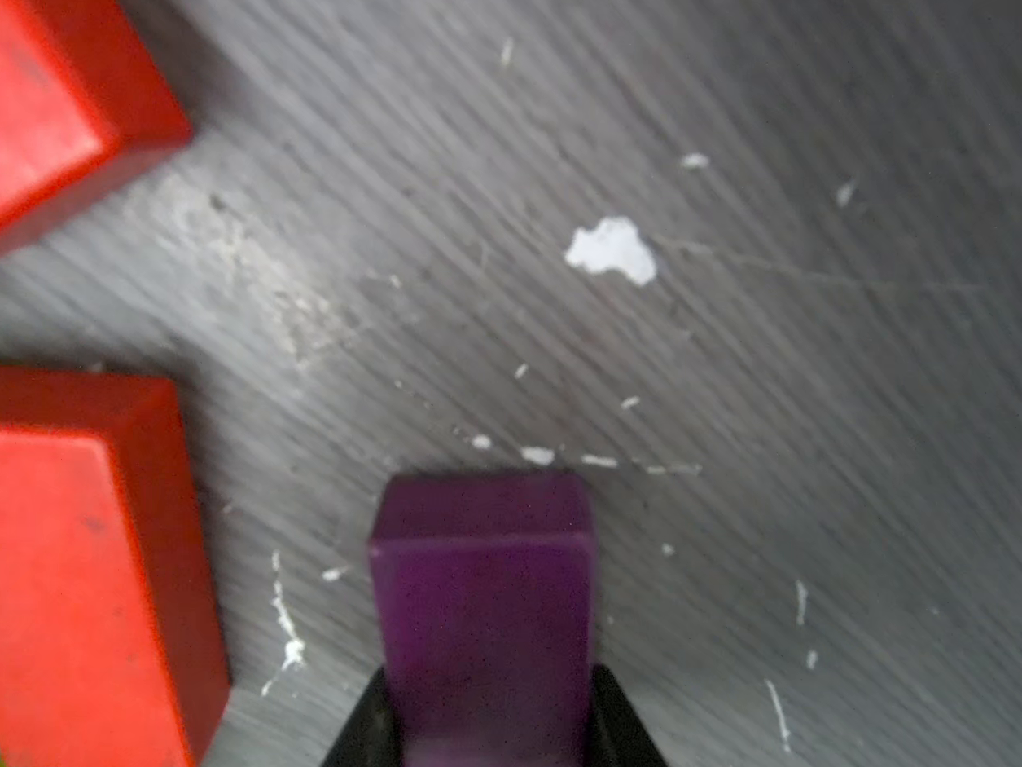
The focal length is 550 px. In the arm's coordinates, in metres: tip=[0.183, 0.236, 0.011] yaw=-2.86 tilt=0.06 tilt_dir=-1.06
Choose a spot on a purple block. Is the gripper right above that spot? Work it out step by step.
Purple block: at (484, 563)
Where the gripper would land: (504, 691)
Error right in the image ≈ -0.002 m
Error up in the image ≈ 0.036 m
Image right, in the arm's axes = (cos(yaw), sin(yaw)) = (cos(-2.86), sin(-2.86)) = (-0.961, -0.278)
Image up, in the arm's axes = (-sin(yaw), cos(yaw)) = (0.278, -0.961)
Move = error right × image right + error up × image up = -0.002 × (-0.961, -0.278) + 0.036 × (0.278, -0.961) = (0.012, -0.034) m
Goal = tip + move = (0.183, 0.236) + (0.012, -0.034) = (0.195, 0.202) m
Distance to move = √(0.012² + (-0.034)²) = 0.036 m
Lined up (within 0.02 m)? 0.036 ≥ 0.02, so no
